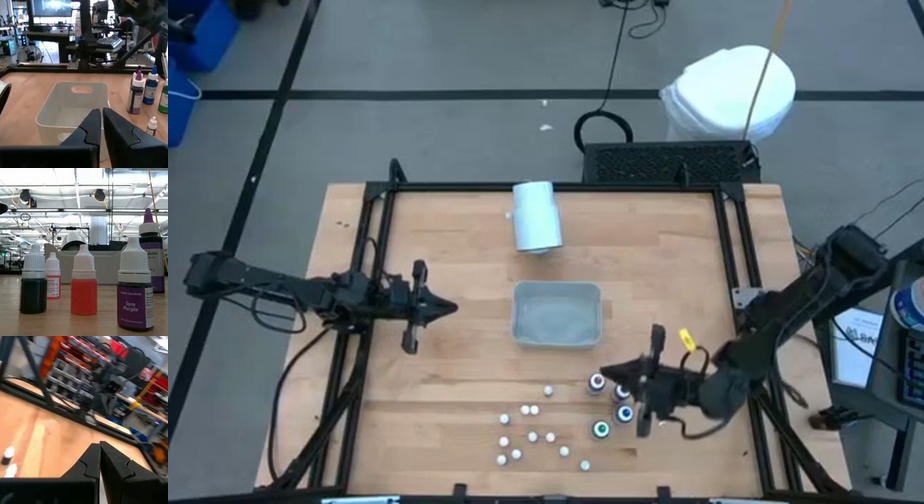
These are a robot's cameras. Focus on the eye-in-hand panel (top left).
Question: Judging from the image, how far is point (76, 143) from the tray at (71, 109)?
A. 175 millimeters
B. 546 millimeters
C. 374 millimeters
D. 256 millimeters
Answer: C

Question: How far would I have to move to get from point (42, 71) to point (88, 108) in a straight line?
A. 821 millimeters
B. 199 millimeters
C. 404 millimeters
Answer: C

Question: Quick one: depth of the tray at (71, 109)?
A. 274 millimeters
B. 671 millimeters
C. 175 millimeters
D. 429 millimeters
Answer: D

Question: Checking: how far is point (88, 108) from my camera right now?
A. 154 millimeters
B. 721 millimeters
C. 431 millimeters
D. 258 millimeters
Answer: C

